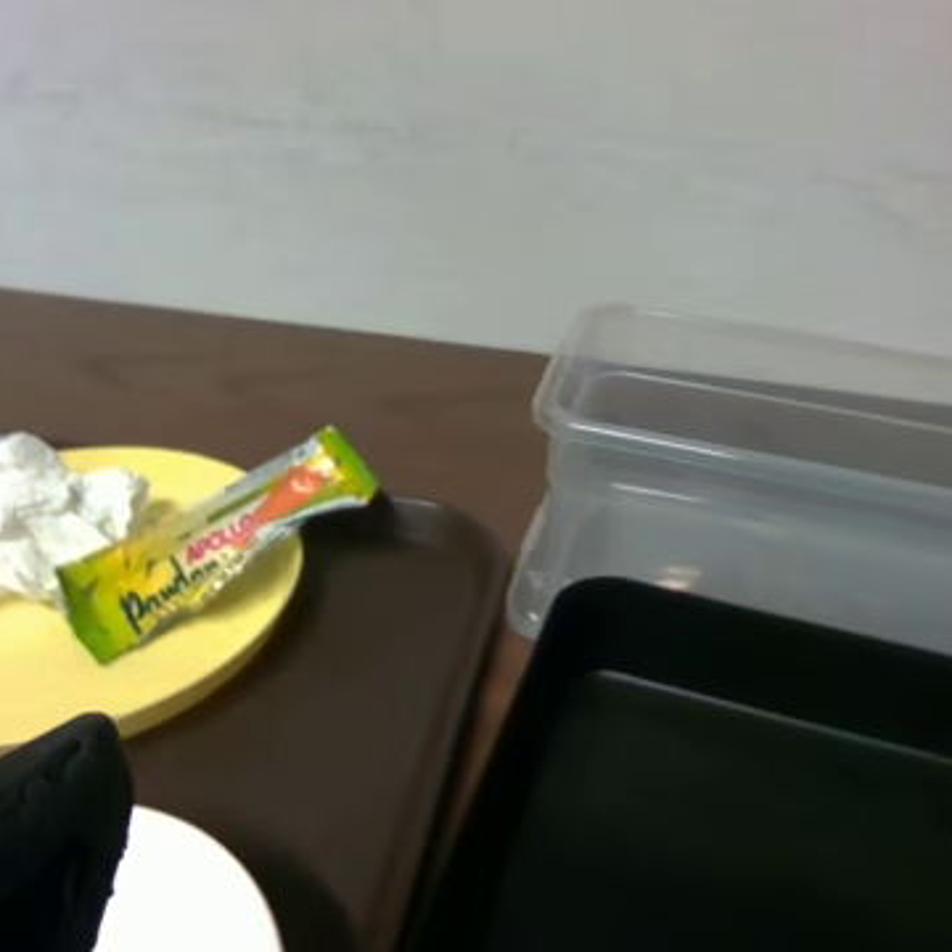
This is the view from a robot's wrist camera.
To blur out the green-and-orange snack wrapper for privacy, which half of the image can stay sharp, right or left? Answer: Right
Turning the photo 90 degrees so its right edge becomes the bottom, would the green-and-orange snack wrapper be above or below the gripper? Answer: Above
